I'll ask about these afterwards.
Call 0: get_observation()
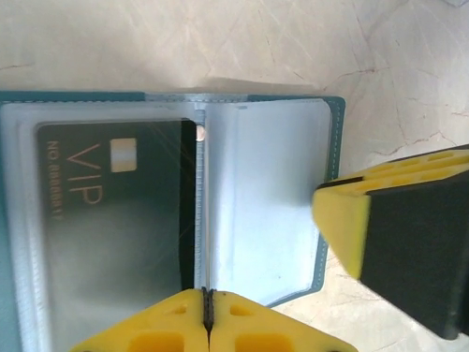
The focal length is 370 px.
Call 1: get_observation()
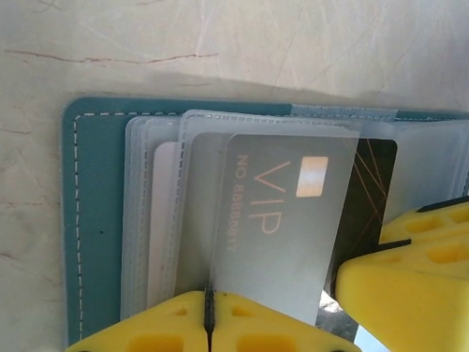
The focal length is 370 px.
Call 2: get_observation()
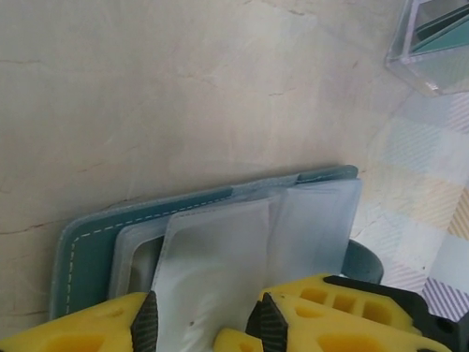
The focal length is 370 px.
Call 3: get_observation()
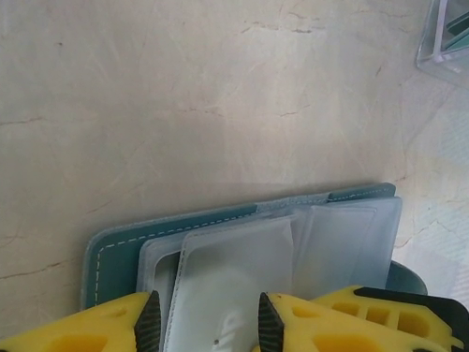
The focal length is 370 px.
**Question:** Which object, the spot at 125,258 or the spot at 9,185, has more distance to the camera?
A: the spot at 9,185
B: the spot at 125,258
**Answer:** B

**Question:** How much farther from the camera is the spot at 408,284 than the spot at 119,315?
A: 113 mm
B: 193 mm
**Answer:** A

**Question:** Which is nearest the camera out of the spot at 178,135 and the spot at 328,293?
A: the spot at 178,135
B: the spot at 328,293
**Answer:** A

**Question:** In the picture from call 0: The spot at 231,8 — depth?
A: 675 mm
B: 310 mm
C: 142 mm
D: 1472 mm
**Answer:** C

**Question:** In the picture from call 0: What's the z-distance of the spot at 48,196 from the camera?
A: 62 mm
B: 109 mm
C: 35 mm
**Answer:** B

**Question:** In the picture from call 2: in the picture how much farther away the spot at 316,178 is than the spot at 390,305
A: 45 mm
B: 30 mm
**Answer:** B

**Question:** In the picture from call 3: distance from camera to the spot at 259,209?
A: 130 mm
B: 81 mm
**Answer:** A

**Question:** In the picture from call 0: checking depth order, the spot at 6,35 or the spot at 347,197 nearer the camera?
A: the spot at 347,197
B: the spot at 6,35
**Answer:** B

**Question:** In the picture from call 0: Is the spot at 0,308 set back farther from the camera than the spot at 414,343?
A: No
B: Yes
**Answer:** A

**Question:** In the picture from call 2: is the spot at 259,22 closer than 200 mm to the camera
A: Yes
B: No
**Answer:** A

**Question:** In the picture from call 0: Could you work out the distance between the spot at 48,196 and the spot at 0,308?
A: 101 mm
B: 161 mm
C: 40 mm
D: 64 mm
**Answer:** C

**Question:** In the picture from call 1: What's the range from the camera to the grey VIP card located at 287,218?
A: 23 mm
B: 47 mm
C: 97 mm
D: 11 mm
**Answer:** C

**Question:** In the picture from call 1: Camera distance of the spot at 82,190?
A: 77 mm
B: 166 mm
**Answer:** A

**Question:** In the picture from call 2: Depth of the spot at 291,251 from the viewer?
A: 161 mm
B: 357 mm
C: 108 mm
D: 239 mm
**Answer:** A

